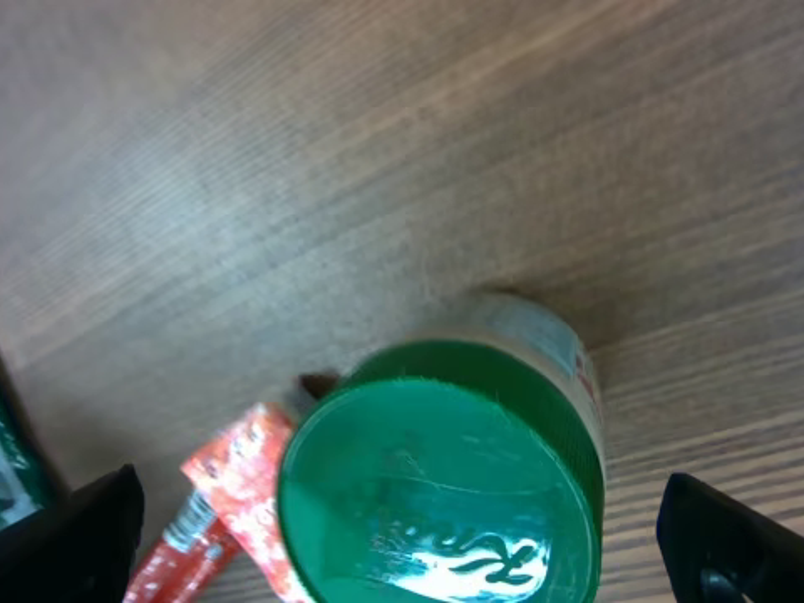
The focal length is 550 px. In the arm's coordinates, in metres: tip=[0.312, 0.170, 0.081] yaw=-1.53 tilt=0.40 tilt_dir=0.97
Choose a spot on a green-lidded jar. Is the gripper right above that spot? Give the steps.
Green-lidded jar: at (444, 479)
Where the gripper would land: (412, 477)
Offset right in the image ≈ 0.006 m
Offset up in the image ≈ 0.001 m
Image right, in the arm's axes = (cos(yaw), sin(yaw)) = (cos(-1.53), sin(-1.53)) = (0.041, -0.999)
Image up, in the arm's axes = (-sin(yaw), cos(yaw)) = (0.999, 0.041)
Move = offset right · image right + offset up · image up = 0.006 · (0.041, -0.999) + 0.001 · (0.999, 0.041) = (0.001, -0.006) m
Target = tip + move = (0.312, 0.170) + (0.001, -0.006) = (0.313, 0.164) m
Distance to move = √(0.001² + (-0.006)²) = 0.006 m
Lined up (within 0.02 m)? 0.006 < 0.02, so yes
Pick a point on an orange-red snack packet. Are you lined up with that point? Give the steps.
Orange-red snack packet: at (231, 469)
Where the gripper would land: (412, 477)
Offset right in the image ≈ -0.084 m
Offset up in the image ≈ -0.043 m
Image right, in the arm's axes = (cos(yaw), sin(yaw)) = (cos(-1.53), sin(-1.53)) = (0.041, -0.999)
Image up, in the arm's axes = (-sin(yaw), cos(yaw)) = (0.999, 0.041)
Move = offset right · image right + offset up · image up = -0.084 · (0.041, -0.999) + (-0.043) · (0.999, 0.041) = (-0.046, 0.082) m
Target = tip + move = (0.312, 0.170) + (-0.046, 0.082) = (0.266, 0.252) m
Distance to move = √((-0.046)² + 0.082²) = 0.094 m
Lined up (within 0.02 m)? 0.094 ≥ 0.02, so no
